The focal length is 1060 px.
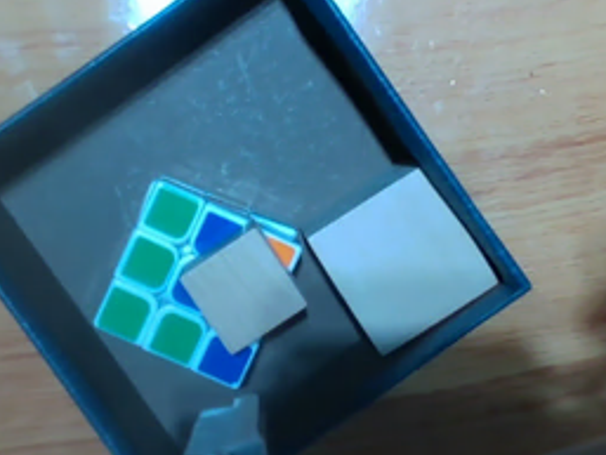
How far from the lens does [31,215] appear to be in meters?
0.421

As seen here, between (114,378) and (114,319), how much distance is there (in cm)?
6.4

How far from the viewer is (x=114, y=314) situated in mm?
363

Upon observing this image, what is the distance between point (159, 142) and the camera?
0.418 metres

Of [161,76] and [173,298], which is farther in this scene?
[161,76]

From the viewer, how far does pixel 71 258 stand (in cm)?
42.2

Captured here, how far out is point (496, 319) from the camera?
431mm

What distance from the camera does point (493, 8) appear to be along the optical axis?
0.421 metres

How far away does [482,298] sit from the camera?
382 mm

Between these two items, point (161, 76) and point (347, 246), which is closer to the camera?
point (347, 246)

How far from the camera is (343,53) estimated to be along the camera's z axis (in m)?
0.413

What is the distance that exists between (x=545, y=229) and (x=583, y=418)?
0.077 m

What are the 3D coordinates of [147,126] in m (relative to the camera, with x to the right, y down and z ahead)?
(-0.061, -0.040, 0.418)

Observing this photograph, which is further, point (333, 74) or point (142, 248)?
point (333, 74)

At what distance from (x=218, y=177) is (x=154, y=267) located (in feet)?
0.227

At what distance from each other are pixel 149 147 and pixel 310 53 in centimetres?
7.3

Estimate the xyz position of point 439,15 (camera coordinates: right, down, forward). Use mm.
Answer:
(54, -84, 421)

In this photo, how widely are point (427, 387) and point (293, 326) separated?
0.197 feet

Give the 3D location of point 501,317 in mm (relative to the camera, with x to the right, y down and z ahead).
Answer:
(79, 36, 431)

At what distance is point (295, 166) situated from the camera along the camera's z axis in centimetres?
42.0

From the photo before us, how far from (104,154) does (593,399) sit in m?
0.218
